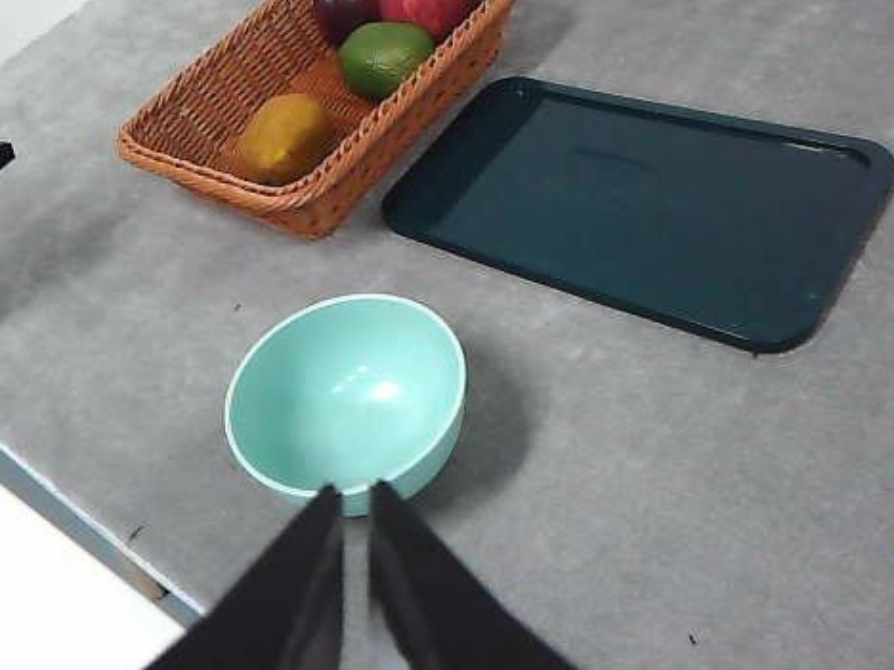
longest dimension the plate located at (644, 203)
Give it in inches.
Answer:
10.7 in
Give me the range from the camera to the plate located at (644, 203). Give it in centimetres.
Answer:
51.2 cm
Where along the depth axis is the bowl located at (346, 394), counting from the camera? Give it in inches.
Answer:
18.2 in
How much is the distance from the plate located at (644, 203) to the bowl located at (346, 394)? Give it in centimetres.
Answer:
21.3 cm
